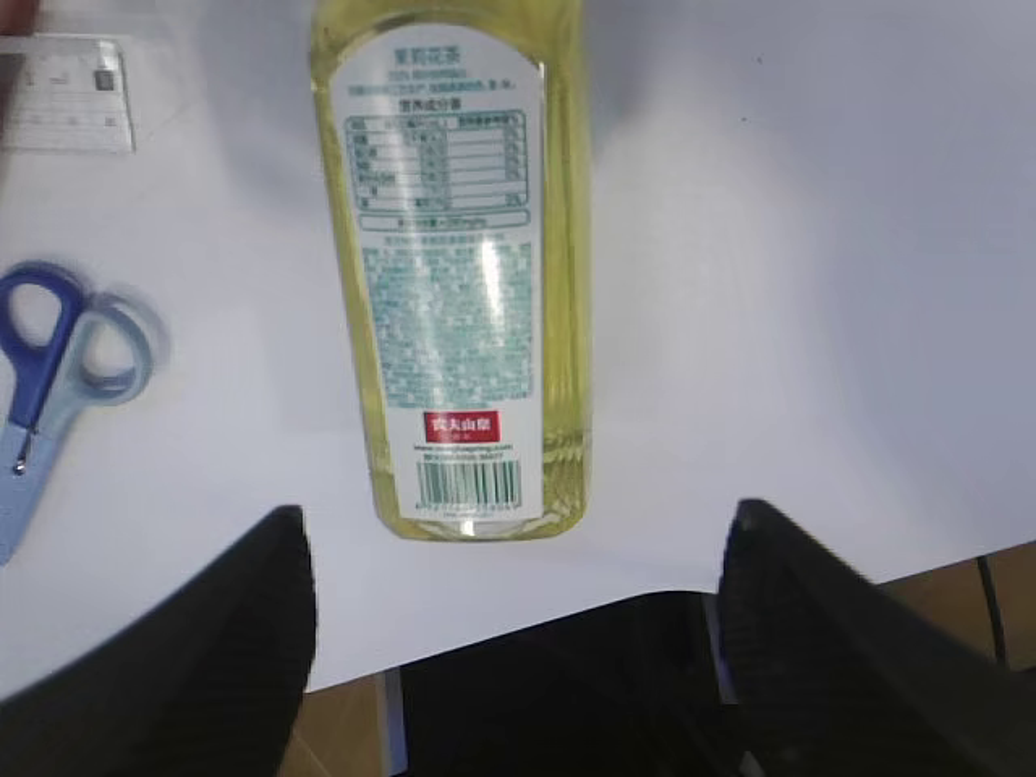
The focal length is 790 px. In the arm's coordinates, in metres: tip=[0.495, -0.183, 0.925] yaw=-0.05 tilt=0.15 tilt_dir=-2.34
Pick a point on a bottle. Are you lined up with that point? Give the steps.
Bottle: pixel (452, 258)
Where the gripper would land: (540, 310)
Offset right in the image ~ -0.021 m
Offset up in the image ~ 0.012 m
Image right, in the arm's axes = (cos(yaw), sin(yaw)) = (cos(-0.05), sin(-0.05)) = (0.999, -0.050)
Image up, in the arm's axes = (-sin(yaw), cos(yaw)) = (0.050, 0.999)
Move = offset right * image right + offset up * image up = -0.021 * (0.999, -0.050) + 0.012 * (0.050, 0.999) = (-0.020, 0.013) m
Goal = tip + move = (0.495, -0.183) + (-0.020, 0.013) = (0.475, -0.170) m
Distance to move = sqrt((-0.020)**2 + 0.013**2) = 0.024 m
Lined up (within 0.02 m)? 0.024 >= 0.02, so no
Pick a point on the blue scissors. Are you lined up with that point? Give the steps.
Blue scissors: pixel (50, 355)
Where the gripper would land: (540, 310)
Offset right in the image ~ -0.159 m
Offset up in the image ~ -0.049 m
Image right, in the arm's axes = (cos(yaw), sin(yaw)) = (cos(-0.05), sin(-0.05)) = (0.999, -0.050)
Image up, in the arm's axes = (-sin(yaw), cos(yaw)) = (0.050, 0.999)
Move = offset right * image right + offset up * image up = -0.159 * (0.999, -0.050) + (-0.049) * (0.050, 0.999) = (-0.161, -0.041) m
Goal = tip + move = (0.495, -0.183) + (-0.161, -0.041) = (0.334, -0.224) m
Distance to move = sqrt((-0.161)**2 + (-0.041)**2) = 0.166 m
Lined up (within 0.02 m)? 0.166 >= 0.02, so no
